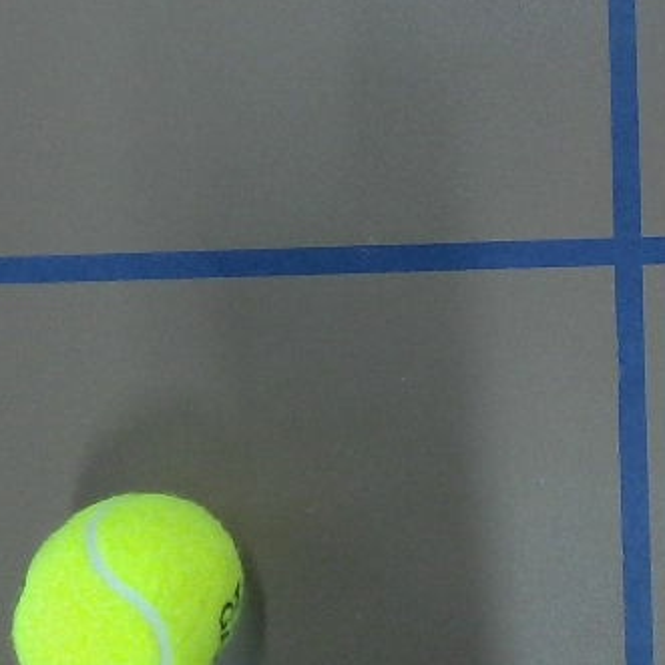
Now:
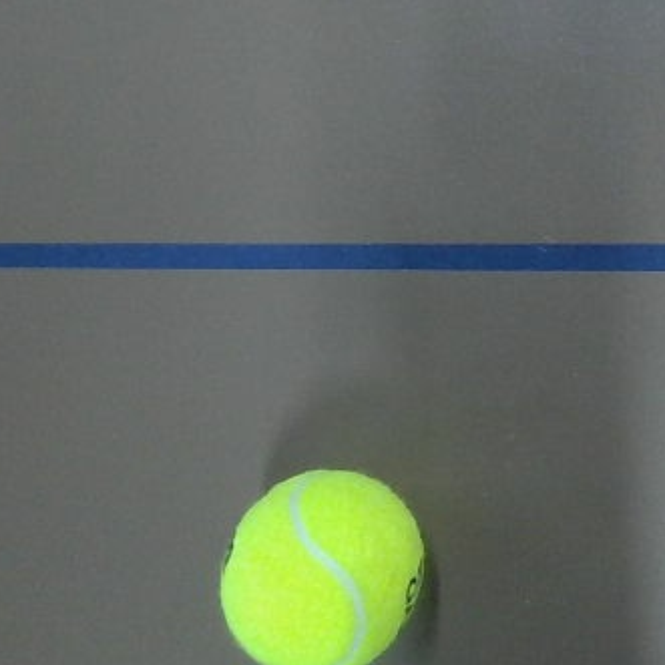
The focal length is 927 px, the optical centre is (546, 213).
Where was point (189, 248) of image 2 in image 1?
out of view
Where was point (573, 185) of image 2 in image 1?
[396, 184]
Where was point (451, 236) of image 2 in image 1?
[269, 240]
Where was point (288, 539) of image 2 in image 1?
[85, 570]
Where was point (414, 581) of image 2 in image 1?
[230, 605]
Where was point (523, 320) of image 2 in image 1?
[347, 325]
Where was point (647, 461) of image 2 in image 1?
[479, 463]
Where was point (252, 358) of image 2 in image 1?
[55, 377]
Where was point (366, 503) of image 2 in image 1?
[174, 527]
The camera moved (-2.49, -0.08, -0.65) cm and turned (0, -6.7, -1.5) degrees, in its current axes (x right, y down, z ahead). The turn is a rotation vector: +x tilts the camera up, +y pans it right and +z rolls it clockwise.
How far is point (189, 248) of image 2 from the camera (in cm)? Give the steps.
Match in image 1: out of view, so can't triangulate
Depth by eye: about 36.9 cm
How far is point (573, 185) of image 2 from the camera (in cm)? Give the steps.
Match in image 1: (396, 184)
Lens distortion: small
With the camera's turn undone = (396, 184) rotated by (0, 6.7, 1.5) degrees = (506, 182)
Disparity in x = 506 - 573 = -67 px
Pixels from centre = 506 - 546 = -40 px
Depth = (focal length * move right - pixels from centre * move ahead) / disparity = (927 * (-2.49) - (-40) * (-0.65)) / (-67) = (-2308.23 - 26) / (-67) = -2334.23 / (-67) = 34.8 cm
